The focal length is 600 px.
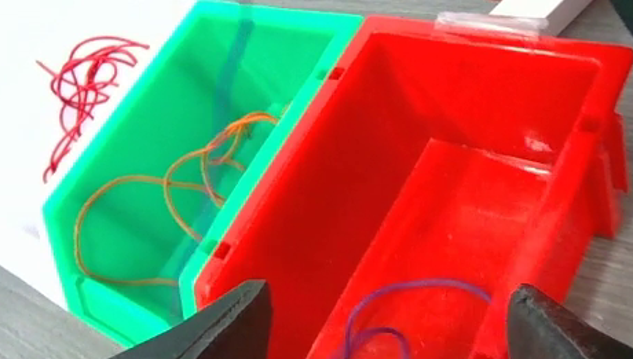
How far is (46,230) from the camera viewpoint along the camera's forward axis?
315mm

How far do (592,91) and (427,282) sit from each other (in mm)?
117

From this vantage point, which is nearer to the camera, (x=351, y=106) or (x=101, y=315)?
(x=351, y=106)

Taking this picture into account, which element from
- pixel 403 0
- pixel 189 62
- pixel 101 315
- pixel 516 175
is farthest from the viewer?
pixel 403 0

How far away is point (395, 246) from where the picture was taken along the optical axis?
28.9 centimetres

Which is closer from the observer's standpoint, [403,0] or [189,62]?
[189,62]

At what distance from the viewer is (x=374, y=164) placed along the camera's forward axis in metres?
0.286

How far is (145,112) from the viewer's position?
33.1 centimetres

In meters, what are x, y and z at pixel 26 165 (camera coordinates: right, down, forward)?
(-0.187, -0.008, 0.417)

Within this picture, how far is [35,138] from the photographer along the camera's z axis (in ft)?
1.363

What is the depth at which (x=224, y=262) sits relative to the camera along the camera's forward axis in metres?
0.231

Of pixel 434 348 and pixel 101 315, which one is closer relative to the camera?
pixel 434 348

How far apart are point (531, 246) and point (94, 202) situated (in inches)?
9.05

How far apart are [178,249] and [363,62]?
16.8cm

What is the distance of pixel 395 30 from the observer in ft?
0.844

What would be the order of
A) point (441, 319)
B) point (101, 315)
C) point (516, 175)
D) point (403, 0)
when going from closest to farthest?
point (441, 319) < point (516, 175) < point (101, 315) < point (403, 0)

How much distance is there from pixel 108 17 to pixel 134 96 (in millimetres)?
118

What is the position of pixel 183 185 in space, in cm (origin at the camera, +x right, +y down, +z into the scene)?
(-7.0, 0.4, 33.5)

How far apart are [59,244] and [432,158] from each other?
0.193m

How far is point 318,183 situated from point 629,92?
0.158 m

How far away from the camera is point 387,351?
10.29 inches

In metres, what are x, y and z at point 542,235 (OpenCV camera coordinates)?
(0.070, 0.017, 0.175)

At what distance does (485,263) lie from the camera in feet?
0.857
